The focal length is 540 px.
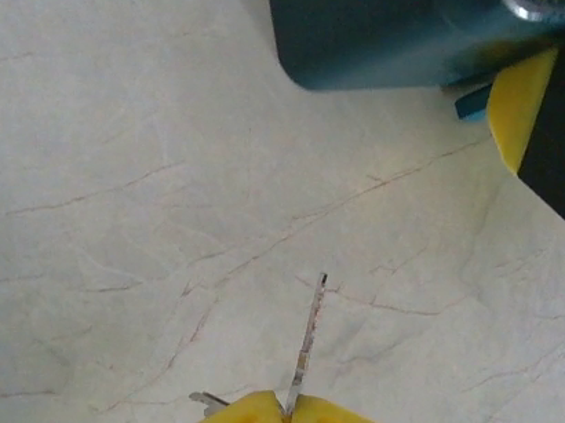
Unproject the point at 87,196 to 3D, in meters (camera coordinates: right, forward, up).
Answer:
(-0.046, 0.129, 0.004)

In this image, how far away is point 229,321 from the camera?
0.482 feet

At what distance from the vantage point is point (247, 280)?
0.493 ft

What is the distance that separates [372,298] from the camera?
17.4 centimetres

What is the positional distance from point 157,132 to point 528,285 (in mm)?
161

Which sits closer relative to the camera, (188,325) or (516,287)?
(188,325)

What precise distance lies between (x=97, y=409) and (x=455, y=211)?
13.6 centimetres

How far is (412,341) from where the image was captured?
182 mm

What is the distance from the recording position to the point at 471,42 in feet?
0.392

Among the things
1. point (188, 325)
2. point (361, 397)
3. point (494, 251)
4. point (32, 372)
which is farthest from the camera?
point (494, 251)

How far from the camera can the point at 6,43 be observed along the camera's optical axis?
0.122m

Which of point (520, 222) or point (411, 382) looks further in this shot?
point (520, 222)

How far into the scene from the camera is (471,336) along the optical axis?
0.198m

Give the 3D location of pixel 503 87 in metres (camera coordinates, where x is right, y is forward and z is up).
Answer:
(0.067, 0.164, 0.038)

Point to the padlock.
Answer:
(375,3)

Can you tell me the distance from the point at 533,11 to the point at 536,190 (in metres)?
0.061

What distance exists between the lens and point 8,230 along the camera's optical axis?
4.71 inches

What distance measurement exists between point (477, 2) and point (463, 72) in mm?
67

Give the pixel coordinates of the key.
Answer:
(306, 347)
